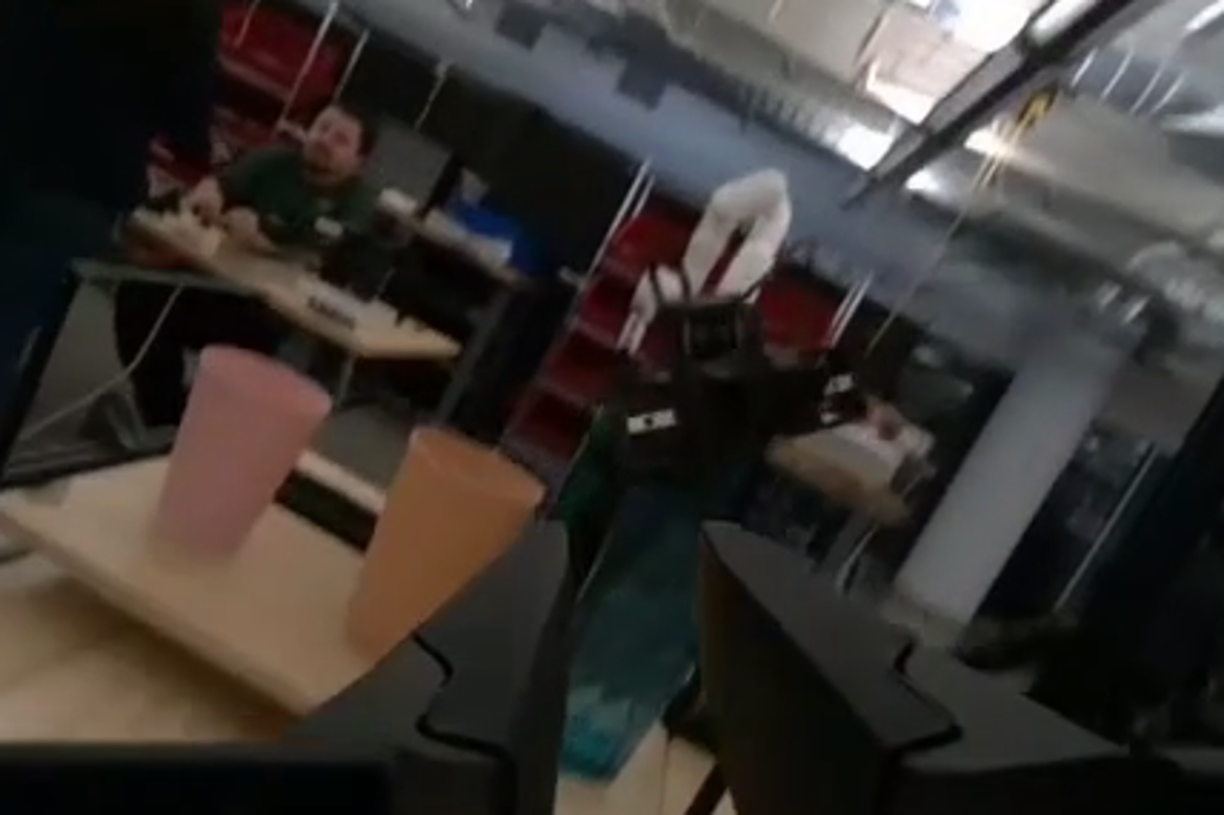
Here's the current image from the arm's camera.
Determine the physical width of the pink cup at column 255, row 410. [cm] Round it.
7 centimeters.
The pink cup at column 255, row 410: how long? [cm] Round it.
13 centimeters.
